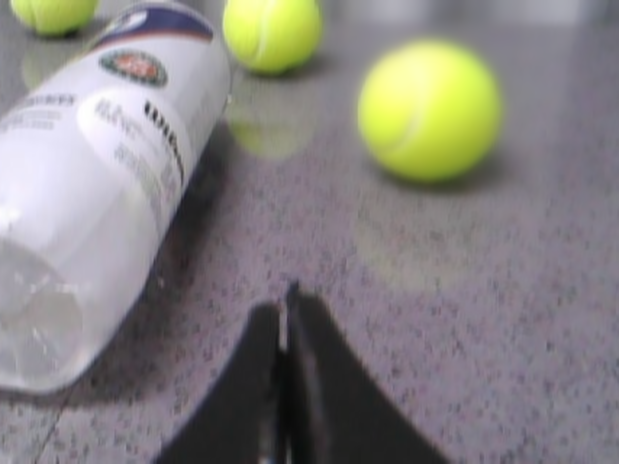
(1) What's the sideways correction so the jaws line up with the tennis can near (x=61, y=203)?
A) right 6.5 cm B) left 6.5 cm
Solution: B
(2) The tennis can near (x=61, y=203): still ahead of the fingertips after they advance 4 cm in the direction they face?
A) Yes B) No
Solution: A
